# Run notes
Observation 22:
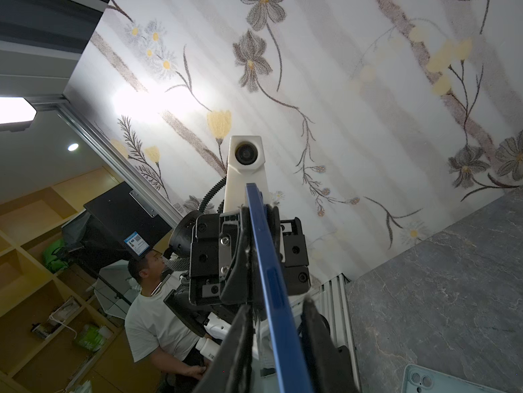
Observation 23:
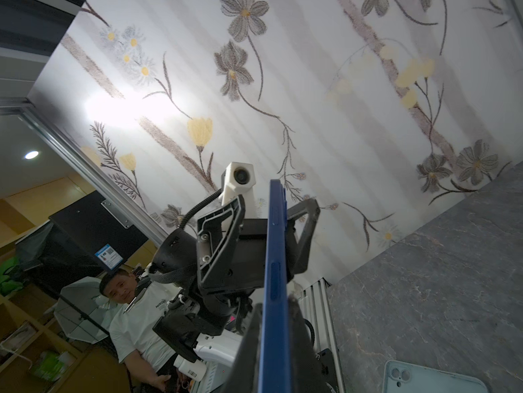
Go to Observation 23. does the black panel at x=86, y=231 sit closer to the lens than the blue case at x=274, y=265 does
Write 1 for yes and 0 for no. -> 0
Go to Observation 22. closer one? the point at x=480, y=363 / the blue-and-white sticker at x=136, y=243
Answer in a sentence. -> Between the point at x=480, y=363 and the blue-and-white sticker at x=136, y=243, the one closer to the camera is the point at x=480, y=363.
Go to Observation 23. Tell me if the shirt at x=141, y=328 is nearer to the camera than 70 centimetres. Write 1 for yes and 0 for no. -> 0
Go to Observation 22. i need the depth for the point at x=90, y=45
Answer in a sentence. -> The camera is separated from the point at x=90, y=45 by 61.5 centimetres.
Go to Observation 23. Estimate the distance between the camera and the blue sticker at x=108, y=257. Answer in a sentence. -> The distance between the camera and the blue sticker at x=108, y=257 comes out to 74.9 centimetres.
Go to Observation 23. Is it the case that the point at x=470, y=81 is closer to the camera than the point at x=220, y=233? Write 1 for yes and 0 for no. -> 0
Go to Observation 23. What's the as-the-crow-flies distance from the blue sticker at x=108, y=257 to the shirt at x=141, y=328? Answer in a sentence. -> The Euclidean distance from the blue sticker at x=108, y=257 to the shirt at x=141, y=328 measures 111.3 centimetres.
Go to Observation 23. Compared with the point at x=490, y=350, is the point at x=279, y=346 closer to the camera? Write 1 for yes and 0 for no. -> 1
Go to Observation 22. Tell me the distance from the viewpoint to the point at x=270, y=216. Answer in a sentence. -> In camera coordinates, the point at x=270, y=216 has a depth of 13.7 centimetres.
